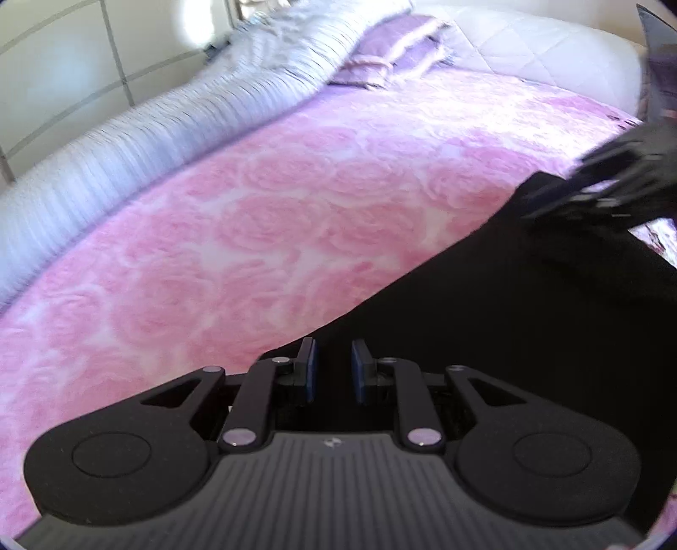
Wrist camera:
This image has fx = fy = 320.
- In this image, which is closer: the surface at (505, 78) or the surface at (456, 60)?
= surface at (505, 78)
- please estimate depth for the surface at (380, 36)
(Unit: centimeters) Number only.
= 66.2
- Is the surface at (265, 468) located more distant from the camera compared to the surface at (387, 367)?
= nope
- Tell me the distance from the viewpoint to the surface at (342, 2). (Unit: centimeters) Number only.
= 66.1
